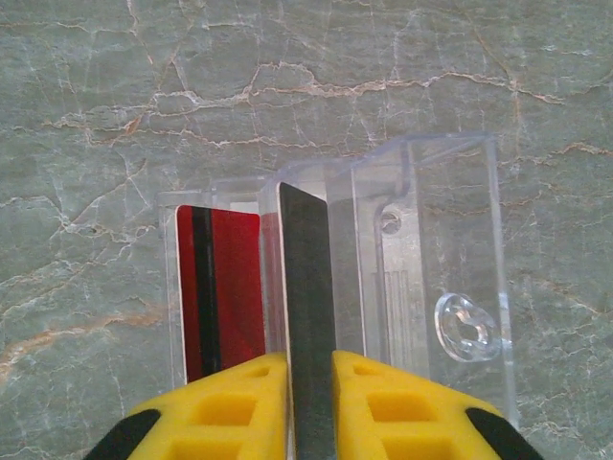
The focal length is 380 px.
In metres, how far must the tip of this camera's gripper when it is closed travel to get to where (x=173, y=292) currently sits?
0.101

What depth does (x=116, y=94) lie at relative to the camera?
17.3 cm

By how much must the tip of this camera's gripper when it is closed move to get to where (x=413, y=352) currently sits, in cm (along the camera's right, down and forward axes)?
(5.1, 2.7, 9.2)

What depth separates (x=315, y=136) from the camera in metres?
0.185

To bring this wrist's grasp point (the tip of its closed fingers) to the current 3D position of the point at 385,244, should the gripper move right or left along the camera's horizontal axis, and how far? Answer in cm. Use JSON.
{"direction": "right", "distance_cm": 3.7}

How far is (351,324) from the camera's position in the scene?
182 mm

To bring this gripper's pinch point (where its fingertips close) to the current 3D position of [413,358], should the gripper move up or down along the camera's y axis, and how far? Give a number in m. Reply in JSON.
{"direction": "down", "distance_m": 0.030}

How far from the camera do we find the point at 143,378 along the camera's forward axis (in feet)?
0.553

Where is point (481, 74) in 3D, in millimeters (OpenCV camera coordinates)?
(91, -82, 199)

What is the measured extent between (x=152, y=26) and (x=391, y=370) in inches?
7.26

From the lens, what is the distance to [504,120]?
0.653ft

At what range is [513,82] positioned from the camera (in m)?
0.201

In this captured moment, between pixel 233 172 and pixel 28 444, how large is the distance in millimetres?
148

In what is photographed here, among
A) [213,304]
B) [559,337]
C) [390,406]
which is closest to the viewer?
[390,406]

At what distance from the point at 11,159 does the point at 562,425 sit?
0.982 ft

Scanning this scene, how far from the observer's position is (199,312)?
10.6 cm

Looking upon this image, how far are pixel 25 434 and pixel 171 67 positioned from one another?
0.176m

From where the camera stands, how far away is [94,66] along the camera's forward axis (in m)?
0.172

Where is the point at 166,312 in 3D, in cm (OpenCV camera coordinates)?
(-6.6, 3.9, 17.1)

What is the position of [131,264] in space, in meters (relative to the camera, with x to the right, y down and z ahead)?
(-0.082, 0.017, 0.170)

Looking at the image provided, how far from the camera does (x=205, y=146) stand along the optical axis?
177 mm

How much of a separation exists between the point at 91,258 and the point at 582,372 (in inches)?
10.00

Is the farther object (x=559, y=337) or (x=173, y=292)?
(x=559, y=337)

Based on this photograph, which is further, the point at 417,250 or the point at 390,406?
the point at 417,250

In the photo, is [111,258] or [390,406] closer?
[390,406]

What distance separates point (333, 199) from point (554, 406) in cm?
15.9

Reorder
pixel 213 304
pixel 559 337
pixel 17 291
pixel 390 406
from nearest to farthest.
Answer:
pixel 390 406 → pixel 213 304 → pixel 17 291 → pixel 559 337
